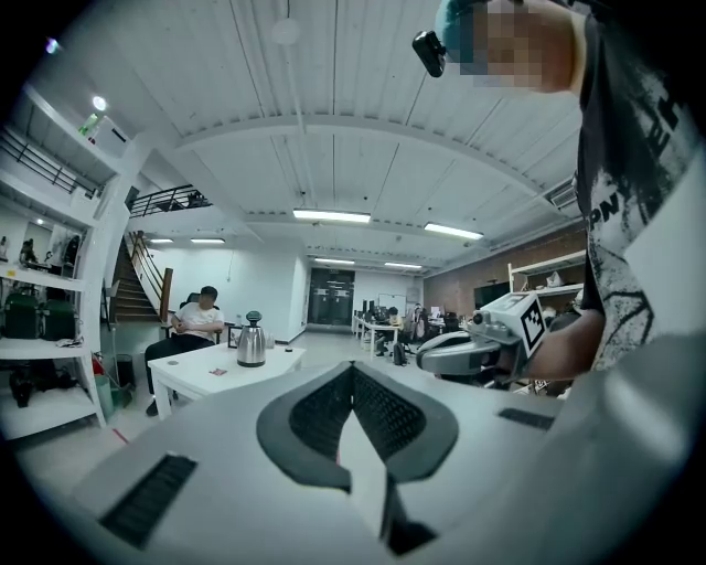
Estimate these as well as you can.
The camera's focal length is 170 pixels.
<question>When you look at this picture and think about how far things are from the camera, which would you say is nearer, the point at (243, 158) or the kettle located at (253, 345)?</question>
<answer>The kettle located at (253, 345).</answer>
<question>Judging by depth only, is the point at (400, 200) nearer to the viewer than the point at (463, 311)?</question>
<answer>Yes.</answer>
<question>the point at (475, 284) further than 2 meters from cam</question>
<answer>Yes.</answer>
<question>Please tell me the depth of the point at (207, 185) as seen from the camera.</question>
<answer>1.91 meters.</answer>
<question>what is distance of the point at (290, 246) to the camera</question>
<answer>4.40 meters.</answer>
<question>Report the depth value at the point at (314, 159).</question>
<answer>1.82 meters.</answer>
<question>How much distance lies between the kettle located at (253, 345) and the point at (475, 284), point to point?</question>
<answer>5.07 meters.</answer>
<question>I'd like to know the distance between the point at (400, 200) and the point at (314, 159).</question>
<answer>1.50 meters.</answer>
